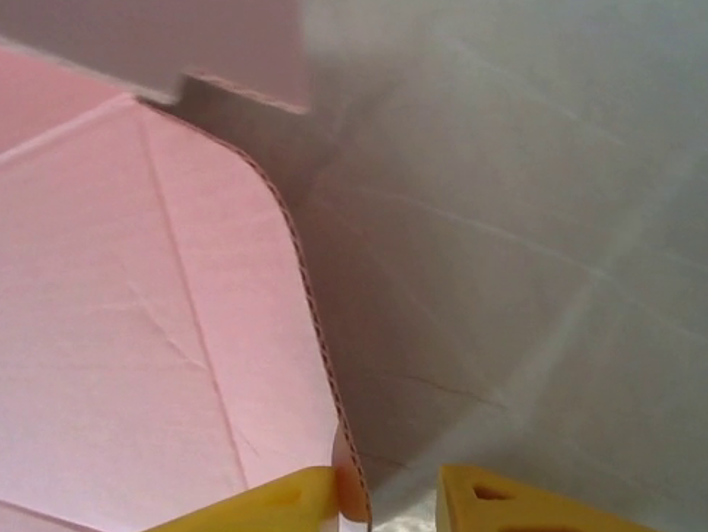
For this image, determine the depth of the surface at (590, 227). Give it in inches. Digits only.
3.3
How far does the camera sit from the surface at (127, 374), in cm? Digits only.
14.5
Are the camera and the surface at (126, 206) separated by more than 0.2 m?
nope
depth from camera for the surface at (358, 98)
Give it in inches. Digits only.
4.3
